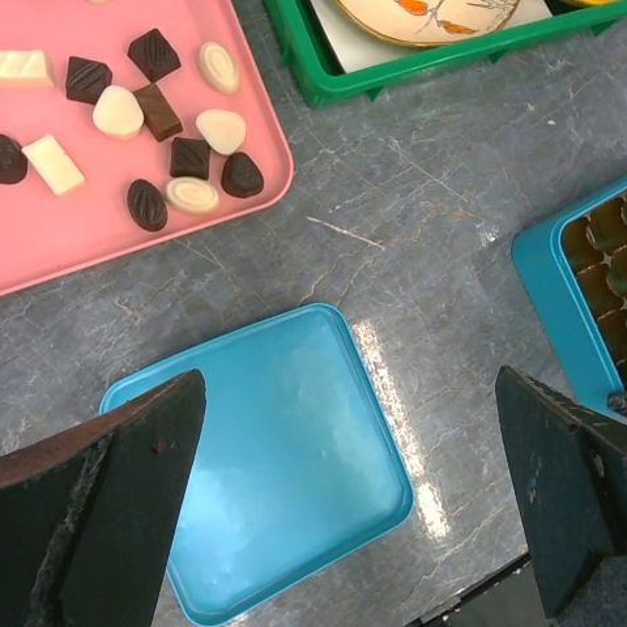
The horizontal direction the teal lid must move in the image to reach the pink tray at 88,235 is left.
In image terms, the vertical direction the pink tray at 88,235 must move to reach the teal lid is down.
